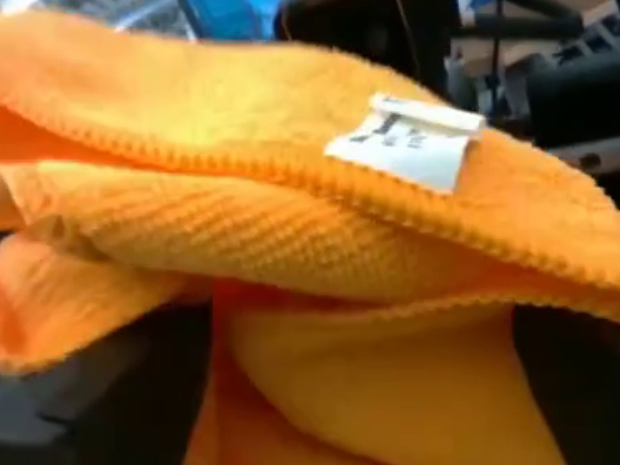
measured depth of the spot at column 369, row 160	0.08 m
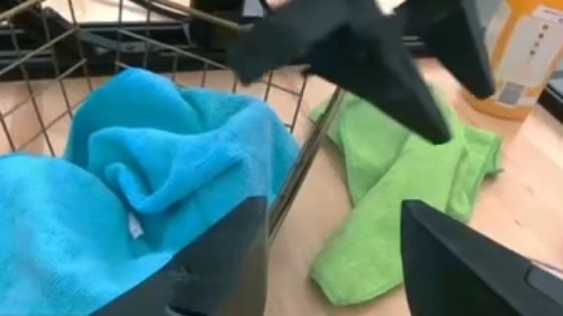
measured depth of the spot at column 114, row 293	0.25 m
